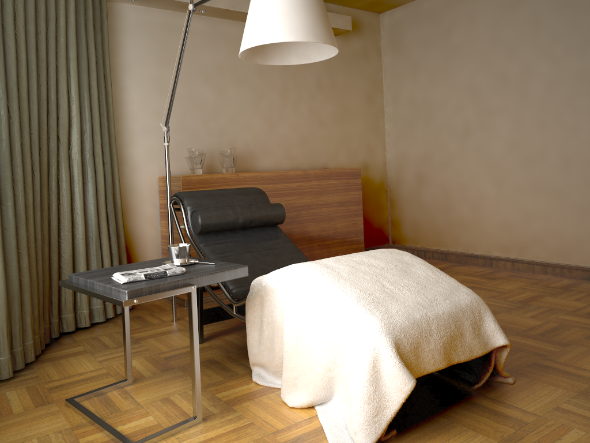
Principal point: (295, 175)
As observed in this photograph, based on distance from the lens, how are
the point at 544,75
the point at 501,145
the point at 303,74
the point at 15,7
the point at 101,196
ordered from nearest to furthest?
the point at 15,7, the point at 101,196, the point at 544,75, the point at 501,145, the point at 303,74

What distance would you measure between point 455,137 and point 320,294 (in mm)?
3144

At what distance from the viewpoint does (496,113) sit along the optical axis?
4243mm

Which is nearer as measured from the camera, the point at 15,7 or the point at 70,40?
the point at 15,7

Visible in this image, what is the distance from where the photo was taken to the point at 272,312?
2105 mm

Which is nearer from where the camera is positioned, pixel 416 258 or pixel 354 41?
pixel 416 258

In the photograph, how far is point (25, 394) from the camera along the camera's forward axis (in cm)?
214

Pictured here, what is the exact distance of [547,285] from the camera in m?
3.61

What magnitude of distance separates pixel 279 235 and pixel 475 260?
7.40 ft

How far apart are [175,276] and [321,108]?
3.14 metres

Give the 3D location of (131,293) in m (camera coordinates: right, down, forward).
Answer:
(-0.54, 0.39, 1.68)

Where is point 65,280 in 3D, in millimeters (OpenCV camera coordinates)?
(-909, 416, 2020)

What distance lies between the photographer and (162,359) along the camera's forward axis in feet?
8.13

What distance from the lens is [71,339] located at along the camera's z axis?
2866 mm

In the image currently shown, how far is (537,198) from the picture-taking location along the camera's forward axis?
3.99 metres

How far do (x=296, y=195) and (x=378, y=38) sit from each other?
7.08 feet

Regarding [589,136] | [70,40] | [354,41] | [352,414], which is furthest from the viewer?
[354,41]

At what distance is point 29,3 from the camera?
2.64 m

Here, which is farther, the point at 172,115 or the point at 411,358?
the point at 172,115

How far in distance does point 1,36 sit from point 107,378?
165cm

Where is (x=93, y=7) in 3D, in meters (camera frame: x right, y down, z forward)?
(-1.30, -1.09, 3.30)

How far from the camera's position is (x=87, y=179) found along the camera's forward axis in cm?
312

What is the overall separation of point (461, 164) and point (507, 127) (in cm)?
54
